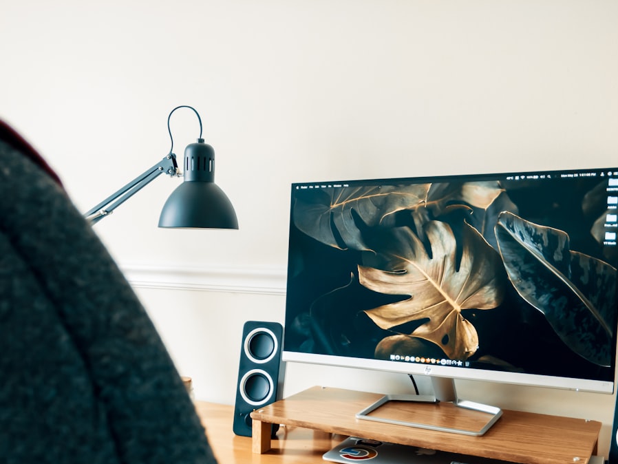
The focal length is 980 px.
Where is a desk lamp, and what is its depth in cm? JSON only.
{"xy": [187, 195], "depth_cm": 161.8}
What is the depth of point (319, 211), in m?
1.58
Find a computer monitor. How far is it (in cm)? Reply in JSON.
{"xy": [459, 275], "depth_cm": 148.4}
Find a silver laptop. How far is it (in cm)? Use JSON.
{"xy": [424, 463], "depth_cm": 148.1}
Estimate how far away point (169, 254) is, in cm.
193.3
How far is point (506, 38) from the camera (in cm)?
157.7
